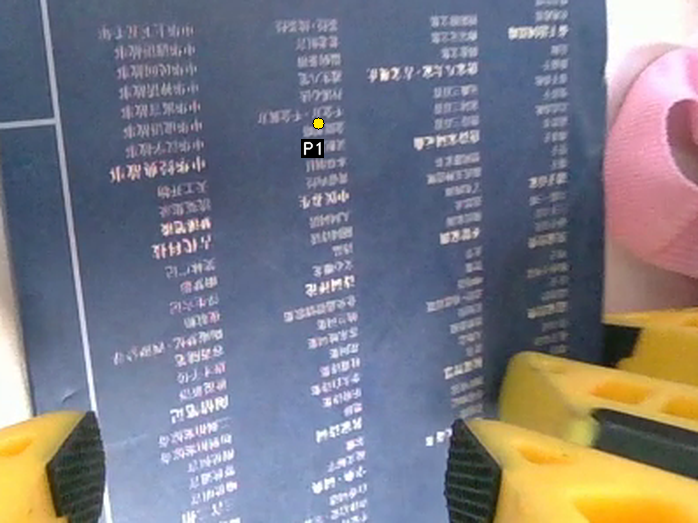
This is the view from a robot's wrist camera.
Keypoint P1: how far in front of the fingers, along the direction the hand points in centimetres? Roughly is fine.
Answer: roughly 6 centimetres
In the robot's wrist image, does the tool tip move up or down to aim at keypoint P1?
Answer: up
